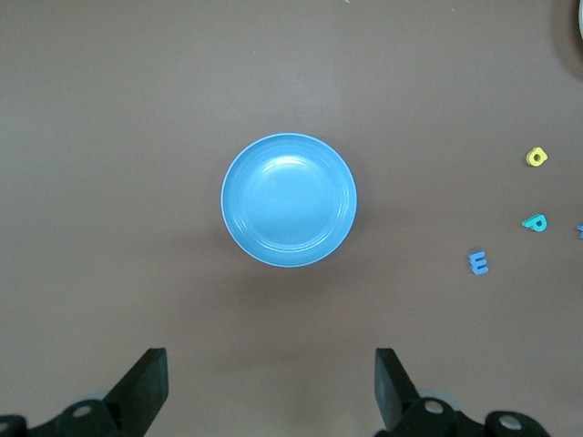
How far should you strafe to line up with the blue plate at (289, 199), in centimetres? 0.2cm right
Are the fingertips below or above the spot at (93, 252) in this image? below
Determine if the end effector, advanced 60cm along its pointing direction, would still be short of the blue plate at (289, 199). no
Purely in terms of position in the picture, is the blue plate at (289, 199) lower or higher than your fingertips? higher
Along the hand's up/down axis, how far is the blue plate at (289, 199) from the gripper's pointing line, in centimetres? 6.4cm up
